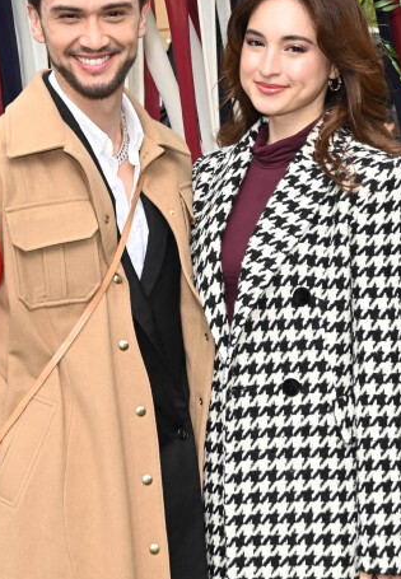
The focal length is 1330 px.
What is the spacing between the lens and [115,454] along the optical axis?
2.21 meters

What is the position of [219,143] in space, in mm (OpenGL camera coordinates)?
(39, 298, -2736)

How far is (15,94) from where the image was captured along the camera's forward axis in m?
3.65

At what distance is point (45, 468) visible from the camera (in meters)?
2.19

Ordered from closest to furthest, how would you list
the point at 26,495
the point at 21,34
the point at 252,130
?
1. the point at 26,495
2. the point at 252,130
3. the point at 21,34

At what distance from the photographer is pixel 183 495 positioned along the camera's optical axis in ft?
7.68

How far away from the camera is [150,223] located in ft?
7.91

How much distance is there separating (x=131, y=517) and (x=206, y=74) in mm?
1740

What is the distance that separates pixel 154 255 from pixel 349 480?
0.53m

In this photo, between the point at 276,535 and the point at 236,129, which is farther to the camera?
the point at 236,129

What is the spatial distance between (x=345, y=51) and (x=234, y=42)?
0.30 metres

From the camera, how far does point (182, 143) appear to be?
8.50 ft

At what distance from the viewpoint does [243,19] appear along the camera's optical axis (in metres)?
2.60

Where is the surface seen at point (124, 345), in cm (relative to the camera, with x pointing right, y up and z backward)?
(-13, -10, -227)

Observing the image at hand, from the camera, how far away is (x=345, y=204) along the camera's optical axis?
228 centimetres

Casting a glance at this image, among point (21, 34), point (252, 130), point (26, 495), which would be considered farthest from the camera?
point (21, 34)

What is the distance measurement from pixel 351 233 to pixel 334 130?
0.25m

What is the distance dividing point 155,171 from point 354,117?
0.38m

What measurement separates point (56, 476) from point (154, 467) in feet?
0.58

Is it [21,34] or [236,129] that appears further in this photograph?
[21,34]

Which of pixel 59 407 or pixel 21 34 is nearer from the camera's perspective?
pixel 59 407

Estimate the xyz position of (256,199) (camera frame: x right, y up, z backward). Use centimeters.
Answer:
(10, 17, -245)

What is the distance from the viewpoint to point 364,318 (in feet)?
7.39
